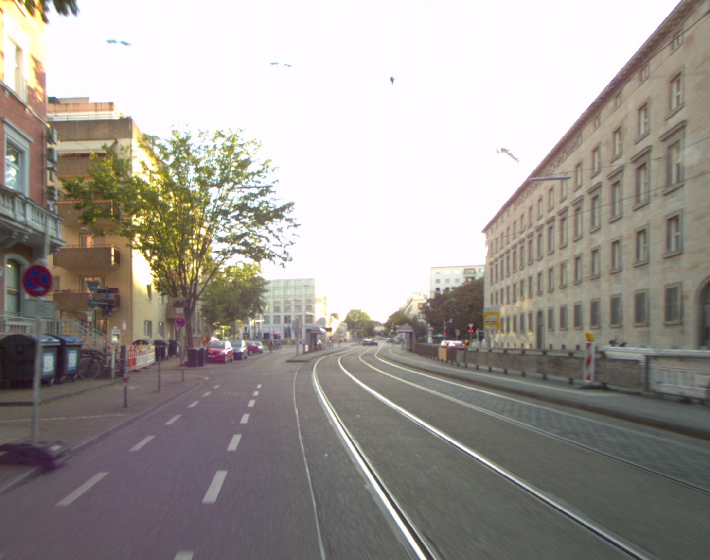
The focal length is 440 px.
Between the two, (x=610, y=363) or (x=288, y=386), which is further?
(x=288, y=386)

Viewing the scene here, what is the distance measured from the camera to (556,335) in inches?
1970

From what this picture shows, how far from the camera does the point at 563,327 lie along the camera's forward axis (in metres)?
47.8

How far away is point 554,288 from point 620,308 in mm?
13217

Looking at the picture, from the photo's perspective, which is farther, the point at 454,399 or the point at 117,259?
the point at 117,259

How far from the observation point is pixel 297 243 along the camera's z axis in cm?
2683

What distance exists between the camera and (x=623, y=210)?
124 ft

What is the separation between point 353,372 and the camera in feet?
66.3

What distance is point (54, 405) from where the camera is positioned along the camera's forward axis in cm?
870

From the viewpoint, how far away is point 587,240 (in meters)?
43.7

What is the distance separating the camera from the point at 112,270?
2593 cm

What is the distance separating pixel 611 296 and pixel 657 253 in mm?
6511

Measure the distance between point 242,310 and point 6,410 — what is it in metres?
36.6

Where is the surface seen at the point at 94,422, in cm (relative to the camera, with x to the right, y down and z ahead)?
(-505, 272, 743)

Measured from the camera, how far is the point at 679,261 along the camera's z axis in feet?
102

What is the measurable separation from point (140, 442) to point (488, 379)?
12.9 metres

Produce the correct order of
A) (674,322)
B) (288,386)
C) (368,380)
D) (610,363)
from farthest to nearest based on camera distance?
(674,322) → (368,380) → (288,386) → (610,363)

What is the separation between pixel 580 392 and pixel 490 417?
4609 millimetres

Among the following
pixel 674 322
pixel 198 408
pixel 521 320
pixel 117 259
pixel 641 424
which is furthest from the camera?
pixel 521 320

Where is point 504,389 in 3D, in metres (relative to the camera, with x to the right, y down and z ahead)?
(4.00, 3.19, 13.44)

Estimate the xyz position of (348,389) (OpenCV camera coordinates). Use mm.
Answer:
(-320, 3401, 13616)

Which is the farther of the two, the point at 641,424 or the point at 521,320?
the point at 521,320

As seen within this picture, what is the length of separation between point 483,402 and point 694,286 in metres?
23.4
